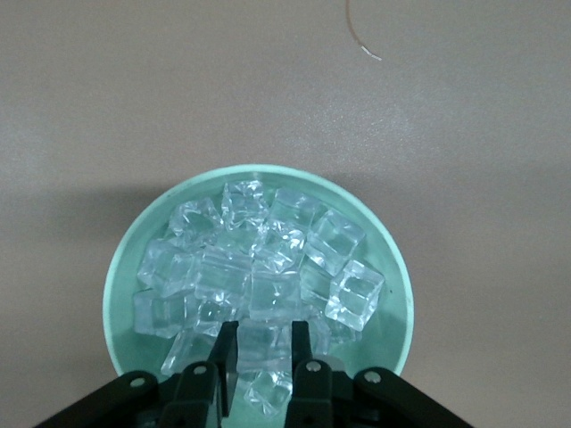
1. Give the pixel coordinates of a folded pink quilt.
Not found.
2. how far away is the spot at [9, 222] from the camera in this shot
198 mm.
